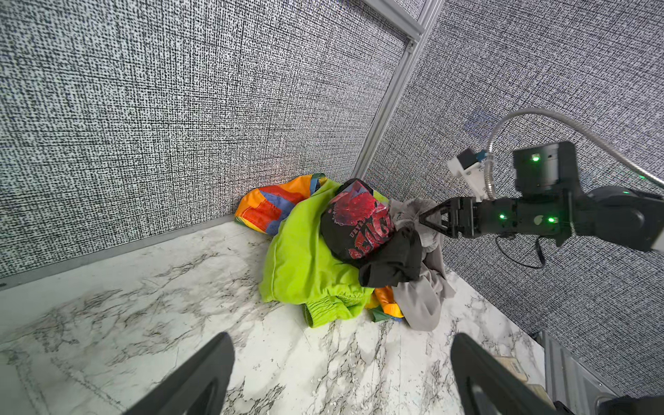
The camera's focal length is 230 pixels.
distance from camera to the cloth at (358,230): 41.0 cm
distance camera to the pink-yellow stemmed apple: not visible
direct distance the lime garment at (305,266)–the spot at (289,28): 39.7 cm
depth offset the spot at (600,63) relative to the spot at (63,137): 20.4 cm
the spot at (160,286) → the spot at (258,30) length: 41.6 cm
